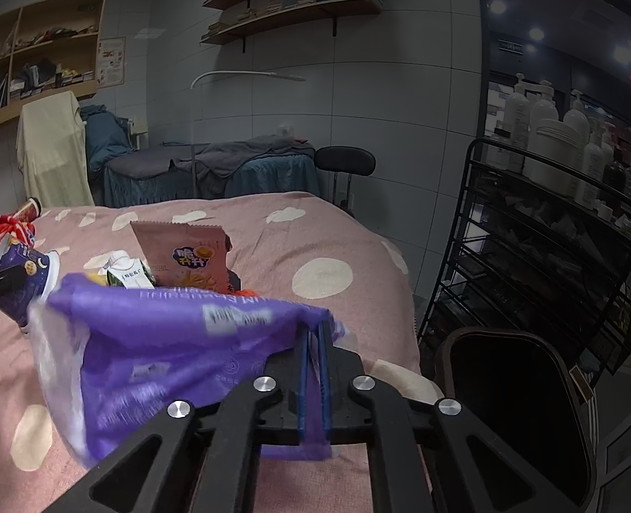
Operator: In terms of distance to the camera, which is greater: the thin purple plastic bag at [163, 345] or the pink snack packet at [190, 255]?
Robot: the pink snack packet
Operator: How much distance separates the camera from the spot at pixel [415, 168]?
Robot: about 119.9 centimeters
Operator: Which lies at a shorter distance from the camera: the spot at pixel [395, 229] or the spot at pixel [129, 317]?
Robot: the spot at pixel [129, 317]
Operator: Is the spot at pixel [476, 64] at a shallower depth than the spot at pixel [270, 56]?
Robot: yes
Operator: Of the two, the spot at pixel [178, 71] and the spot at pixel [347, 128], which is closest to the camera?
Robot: the spot at pixel [347, 128]
